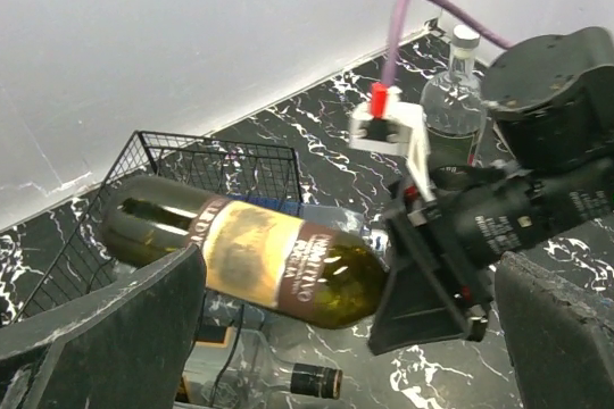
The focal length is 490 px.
Q1. How far across, left or right, is the bottle at (300, 267) from the jaws (millimetres)?
A1. Should be 34 mm left.

Q2. how far ahead along the gripper direction is the bottle at (300, 267)
Measure in millimetres.
A2. That'd be 97 mm.

